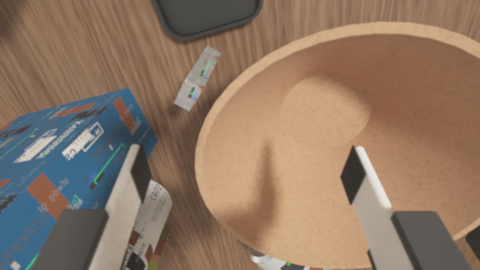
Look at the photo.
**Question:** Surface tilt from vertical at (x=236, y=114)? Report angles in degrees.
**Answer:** 30 deg

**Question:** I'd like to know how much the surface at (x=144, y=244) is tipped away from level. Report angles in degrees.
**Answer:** 90 deg

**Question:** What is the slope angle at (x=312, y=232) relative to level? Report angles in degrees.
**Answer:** 61 deg

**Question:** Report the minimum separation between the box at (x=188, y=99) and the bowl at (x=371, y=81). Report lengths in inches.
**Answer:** 0.6 inches

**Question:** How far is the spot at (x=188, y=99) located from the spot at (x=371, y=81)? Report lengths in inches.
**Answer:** 5.3 inches

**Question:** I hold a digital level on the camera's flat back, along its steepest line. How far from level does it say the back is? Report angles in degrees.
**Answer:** 35 deg

